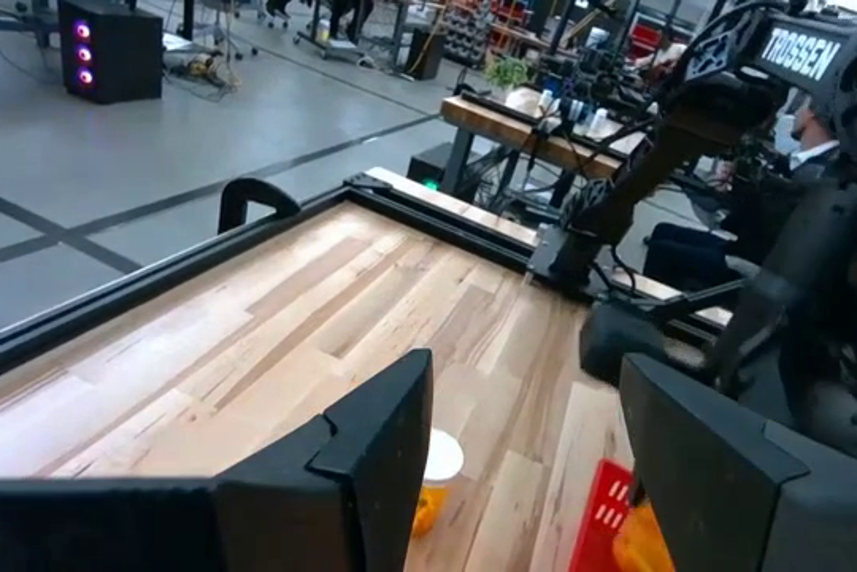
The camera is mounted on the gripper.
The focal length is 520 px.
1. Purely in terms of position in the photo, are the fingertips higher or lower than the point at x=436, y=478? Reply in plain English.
In the photo, the fingertips appear higher than the point at x=436, y=478.
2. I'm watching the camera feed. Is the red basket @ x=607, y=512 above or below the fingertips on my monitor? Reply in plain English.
In the picture, the red basket @ x=607, y=512 is below the fingertips.
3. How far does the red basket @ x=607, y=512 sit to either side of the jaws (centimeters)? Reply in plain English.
With respect to the gripper tips, the lateral displacement of the red basket @ x=607, y=512 is 7.0 cm to the right.
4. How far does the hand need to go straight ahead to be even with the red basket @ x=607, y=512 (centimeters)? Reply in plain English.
In the gripper's forward direction, the gap from the tips to the red basket @ x=607, y=512 measures 17.9 cm.
